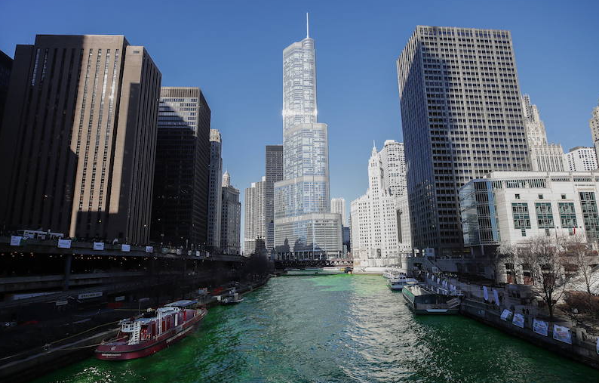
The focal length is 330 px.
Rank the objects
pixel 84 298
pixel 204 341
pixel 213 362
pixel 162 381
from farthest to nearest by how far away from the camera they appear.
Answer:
pixel 84 298 → pixel 204 341 → pixel 213 362 → pixel 162 381

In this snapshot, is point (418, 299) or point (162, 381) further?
point (418, 299)

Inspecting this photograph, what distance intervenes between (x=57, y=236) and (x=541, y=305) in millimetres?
86437

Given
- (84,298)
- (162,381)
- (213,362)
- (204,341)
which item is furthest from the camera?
(84,298)

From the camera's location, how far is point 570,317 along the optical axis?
1574 inches

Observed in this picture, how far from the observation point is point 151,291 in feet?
229

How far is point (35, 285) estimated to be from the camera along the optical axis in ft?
176

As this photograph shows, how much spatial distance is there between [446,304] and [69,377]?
2254 inches

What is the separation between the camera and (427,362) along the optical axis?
1381 inches

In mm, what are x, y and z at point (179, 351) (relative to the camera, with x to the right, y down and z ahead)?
(-14396, 19337, 40247)

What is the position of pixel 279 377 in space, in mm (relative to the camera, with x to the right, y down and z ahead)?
(-1904, 18074, 32165)

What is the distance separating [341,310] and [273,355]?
106ft

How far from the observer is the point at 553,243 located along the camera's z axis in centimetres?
6982

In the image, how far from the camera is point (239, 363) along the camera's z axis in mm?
36262

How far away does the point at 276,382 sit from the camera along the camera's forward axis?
101 feet

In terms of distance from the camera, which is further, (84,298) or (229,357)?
(84,298)

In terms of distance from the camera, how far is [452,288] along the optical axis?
221 ft

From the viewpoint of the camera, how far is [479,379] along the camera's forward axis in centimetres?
2976

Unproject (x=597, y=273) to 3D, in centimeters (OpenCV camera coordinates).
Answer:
(4624, 1275, 4955)

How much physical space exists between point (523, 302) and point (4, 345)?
65318 mm

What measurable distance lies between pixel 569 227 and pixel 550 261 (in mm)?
32410

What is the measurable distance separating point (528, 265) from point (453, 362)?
39.1 metres

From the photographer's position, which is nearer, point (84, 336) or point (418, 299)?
point (84, 336)
